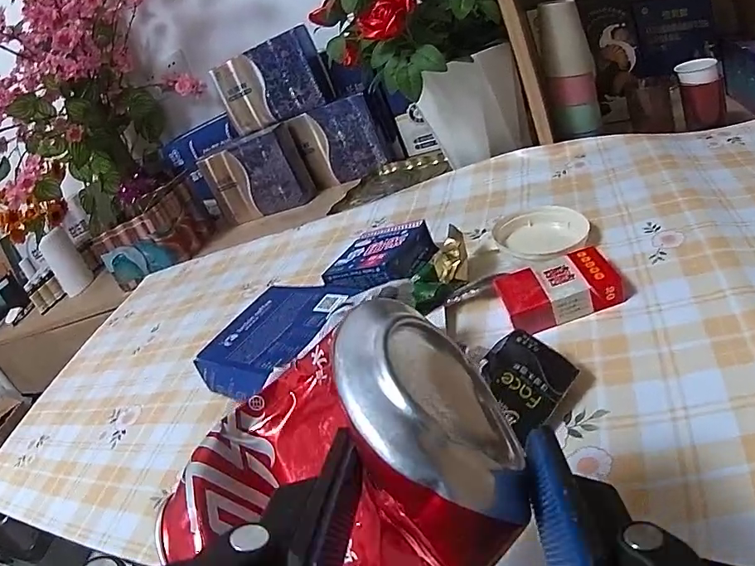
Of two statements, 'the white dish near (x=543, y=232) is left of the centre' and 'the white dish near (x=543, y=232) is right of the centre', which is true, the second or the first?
the second

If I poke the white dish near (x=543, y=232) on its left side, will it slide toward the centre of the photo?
no

